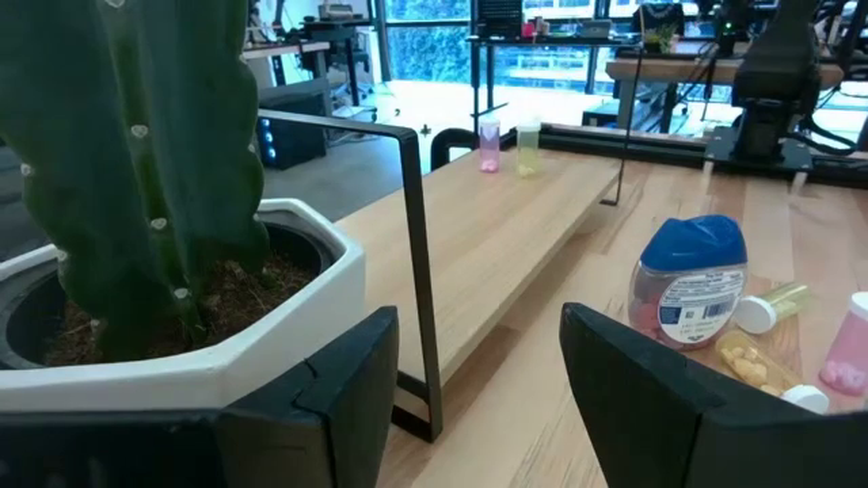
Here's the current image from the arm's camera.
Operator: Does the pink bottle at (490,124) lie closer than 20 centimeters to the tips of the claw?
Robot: No
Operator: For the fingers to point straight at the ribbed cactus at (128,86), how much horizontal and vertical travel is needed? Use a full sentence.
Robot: Before approaching the ribbed cactus, the arm must first move 8.9 centimeters left and 5.6 centimeters up.
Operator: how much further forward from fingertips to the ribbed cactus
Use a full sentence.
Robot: Looking down the gripper's axis, the fingertips are behind the ribbed cactus by 2.2 centimeters.
